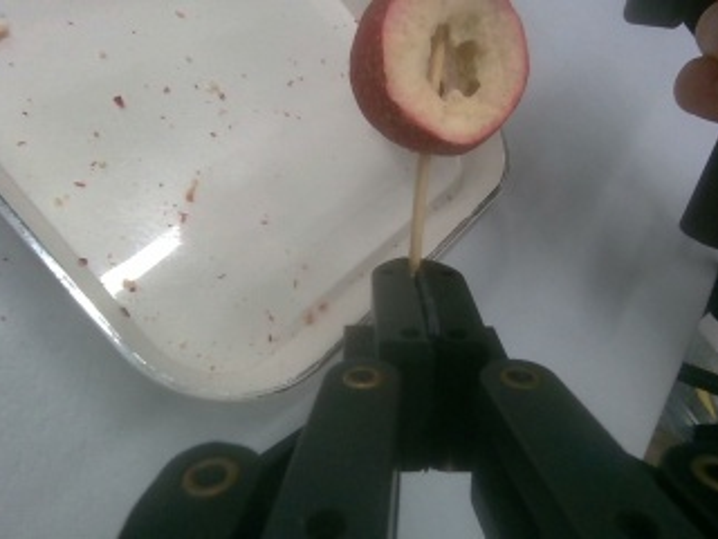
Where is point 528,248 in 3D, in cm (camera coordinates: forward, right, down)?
(19.4, 6.8, -0.8)

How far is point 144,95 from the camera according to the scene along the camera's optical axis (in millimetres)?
134

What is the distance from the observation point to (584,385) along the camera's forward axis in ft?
0.60

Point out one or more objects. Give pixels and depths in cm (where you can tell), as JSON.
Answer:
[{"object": "red fruit", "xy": [438, 70], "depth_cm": 7.0}, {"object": "thin wooden skewer", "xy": [418, 207]}, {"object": "white tray", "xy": [171, 225], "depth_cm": 12.5}]

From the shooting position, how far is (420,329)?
3.25 inches

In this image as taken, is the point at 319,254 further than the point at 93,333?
Yes

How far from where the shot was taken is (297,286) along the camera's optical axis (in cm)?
13.6

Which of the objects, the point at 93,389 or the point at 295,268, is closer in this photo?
the point at 93,389

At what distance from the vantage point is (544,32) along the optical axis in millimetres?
263

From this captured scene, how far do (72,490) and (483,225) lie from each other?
0.15 m

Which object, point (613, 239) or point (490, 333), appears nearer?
point (490, 333)

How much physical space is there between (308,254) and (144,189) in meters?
0.05

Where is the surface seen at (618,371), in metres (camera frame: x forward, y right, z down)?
(0.194, 0.105, 0.041)

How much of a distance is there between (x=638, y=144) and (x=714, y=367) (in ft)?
4.74

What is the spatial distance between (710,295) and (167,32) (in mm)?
279

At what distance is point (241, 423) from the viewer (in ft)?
0.39

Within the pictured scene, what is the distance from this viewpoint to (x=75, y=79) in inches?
4.97

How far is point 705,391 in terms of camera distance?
1.28 metres
